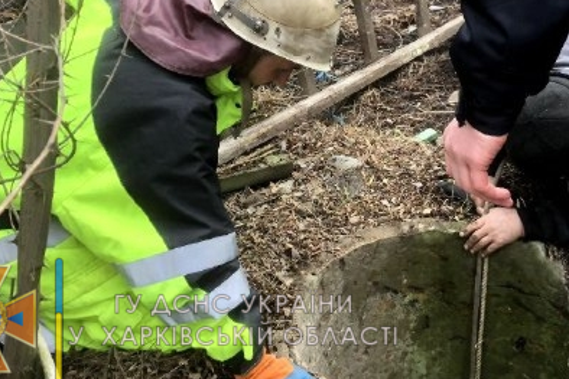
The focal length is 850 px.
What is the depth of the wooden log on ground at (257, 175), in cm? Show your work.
Edge pixels: (220, 186), (294, 166)
Real size ≈ 32.1 cm
Apparent size = sqrt((294 - 220)^2 + (186 - 166)^2) = 77 px
Depth = focal length * real size / apparent size = 850 * 32.1 / 77 = 354.4 cm
